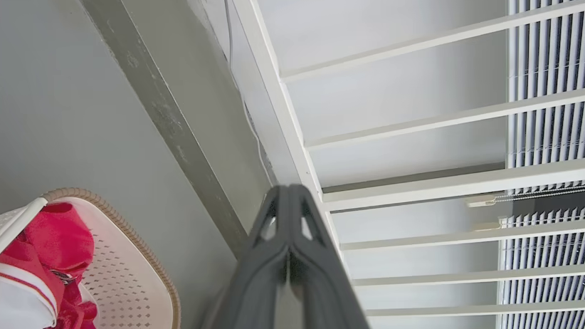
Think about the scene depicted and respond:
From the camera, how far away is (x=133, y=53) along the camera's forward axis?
0.650 m

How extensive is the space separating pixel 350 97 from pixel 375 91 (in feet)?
0.240

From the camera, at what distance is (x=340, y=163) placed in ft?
3.956

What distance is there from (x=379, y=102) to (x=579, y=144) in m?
0.493

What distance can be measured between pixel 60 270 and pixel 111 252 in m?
0.075

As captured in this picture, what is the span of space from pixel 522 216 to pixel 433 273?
0.364m

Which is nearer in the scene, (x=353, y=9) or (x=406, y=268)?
(x=353, y=9)

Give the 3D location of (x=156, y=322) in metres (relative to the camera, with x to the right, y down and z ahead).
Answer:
(-0.201, 0.234, 0.495)

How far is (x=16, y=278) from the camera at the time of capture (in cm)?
33.0

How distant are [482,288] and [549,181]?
0.523 m

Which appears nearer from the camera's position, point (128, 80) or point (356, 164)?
point (128, 80)

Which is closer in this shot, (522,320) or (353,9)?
(353,9)

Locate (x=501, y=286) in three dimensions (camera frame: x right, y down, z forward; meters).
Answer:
(0.674, 0.394, 1.129)

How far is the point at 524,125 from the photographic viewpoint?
0.835m

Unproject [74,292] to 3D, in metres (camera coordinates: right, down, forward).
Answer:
(-0.306, 0.179, 0.463)

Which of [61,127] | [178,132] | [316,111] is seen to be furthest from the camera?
[316,111]

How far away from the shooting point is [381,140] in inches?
44.23

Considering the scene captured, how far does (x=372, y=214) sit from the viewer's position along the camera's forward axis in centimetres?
123.5

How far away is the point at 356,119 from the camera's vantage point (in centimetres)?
110.0

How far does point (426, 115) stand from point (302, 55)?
40.8cm

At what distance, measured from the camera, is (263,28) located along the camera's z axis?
2.445ft

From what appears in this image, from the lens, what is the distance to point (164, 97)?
69.8cm

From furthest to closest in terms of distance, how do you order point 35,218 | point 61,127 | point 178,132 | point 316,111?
point 316,111 → point 178,132 → point 61,127 → point 35,218
